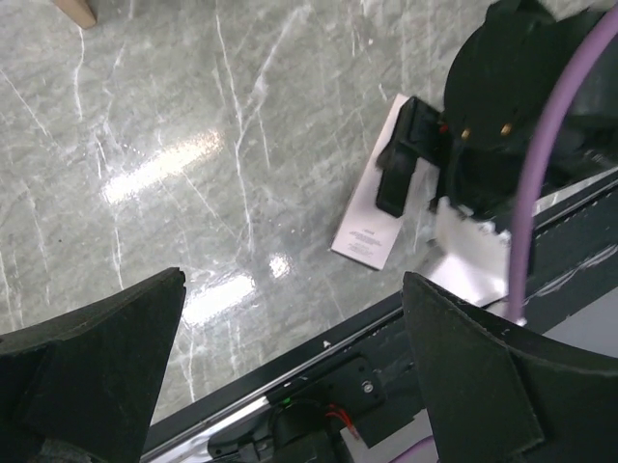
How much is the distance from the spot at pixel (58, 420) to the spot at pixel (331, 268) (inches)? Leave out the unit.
13.6
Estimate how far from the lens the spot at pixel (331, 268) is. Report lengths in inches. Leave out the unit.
16.2
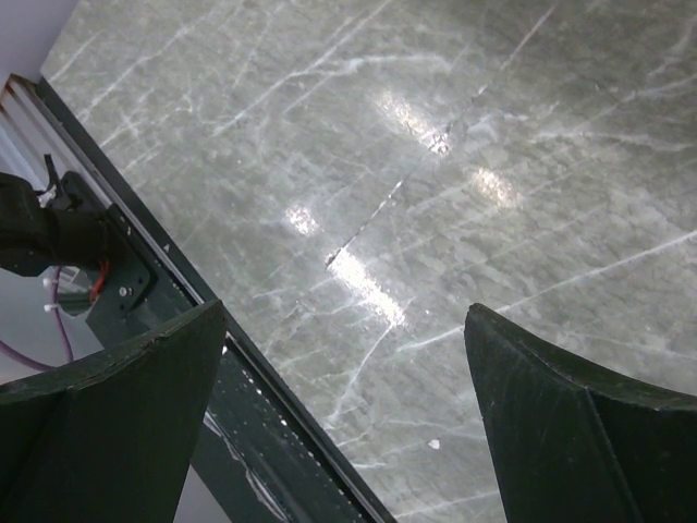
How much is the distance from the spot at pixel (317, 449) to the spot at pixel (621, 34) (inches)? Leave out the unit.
16.6
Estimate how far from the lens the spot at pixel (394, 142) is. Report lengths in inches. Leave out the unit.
14.8
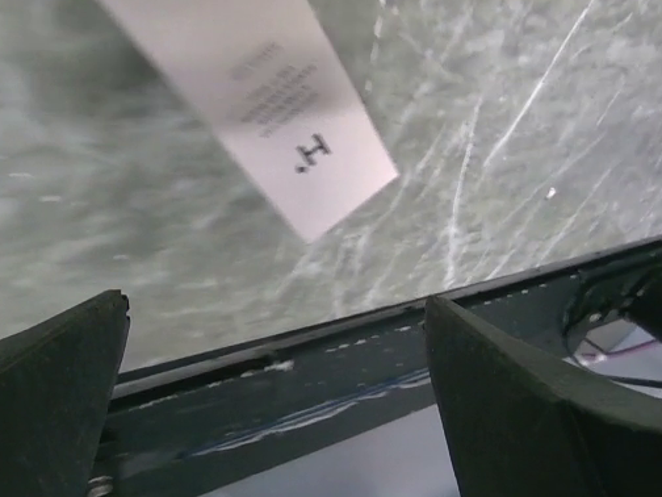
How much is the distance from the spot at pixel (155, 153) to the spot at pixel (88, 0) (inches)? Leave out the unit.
2.6
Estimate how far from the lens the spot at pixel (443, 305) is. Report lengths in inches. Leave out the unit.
5.3
